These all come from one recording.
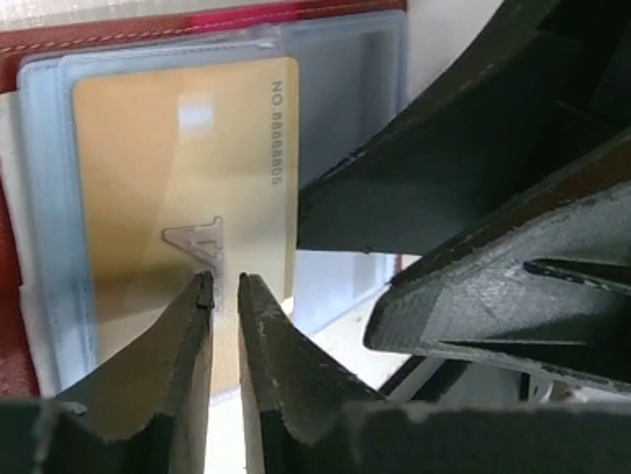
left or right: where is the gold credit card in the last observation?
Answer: left
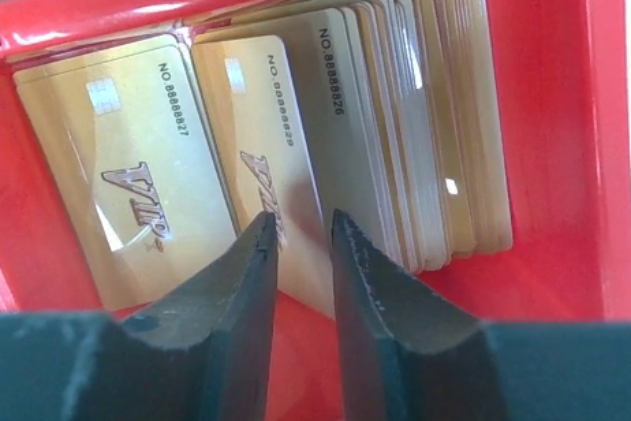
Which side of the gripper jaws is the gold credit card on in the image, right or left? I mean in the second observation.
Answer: left
